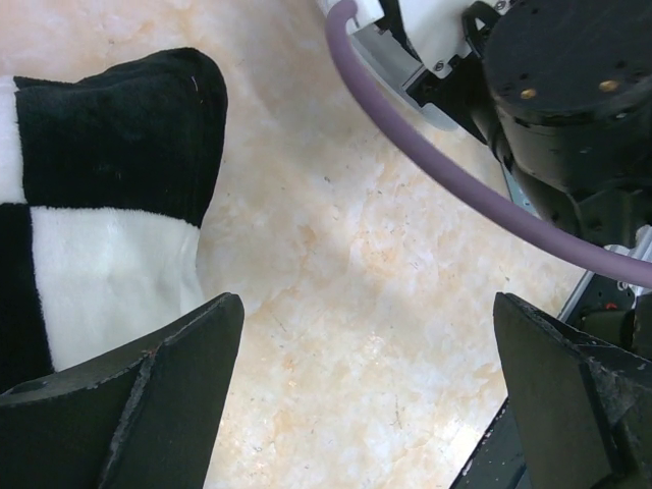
| closer to viewer point x=338, y=153 vs point x=567, y=23 | point x=567, y=23 |
| which nearer point x=335, y=183 vs point x=611, y=53 | point x=611, y=53 |
| nearer of point x=567, y=76 and point x=72, y=80 | point x=567, y=76 |
